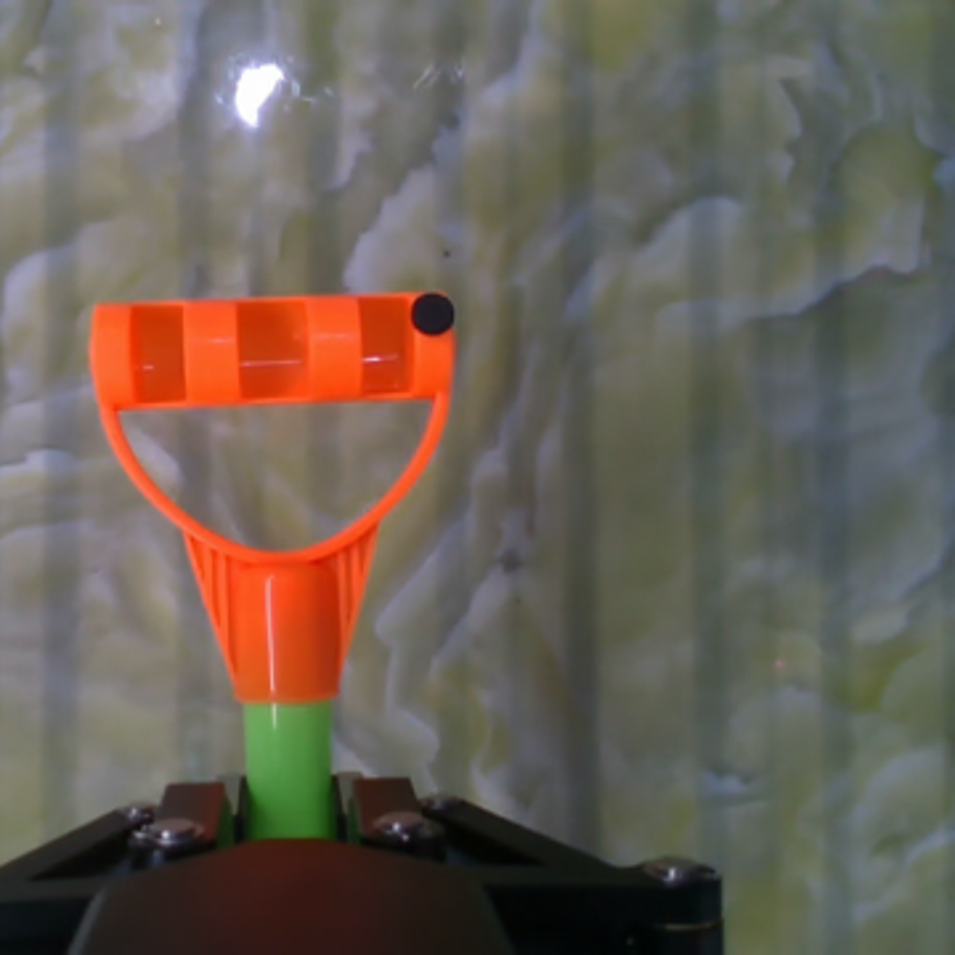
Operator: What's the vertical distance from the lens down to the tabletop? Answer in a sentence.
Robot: The camera is 14.4 inches above the tabletop.
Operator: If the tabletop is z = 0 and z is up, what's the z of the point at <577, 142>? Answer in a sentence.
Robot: Relative to the tabletop, the height of the point at <577, 142> is 0.0 inches.
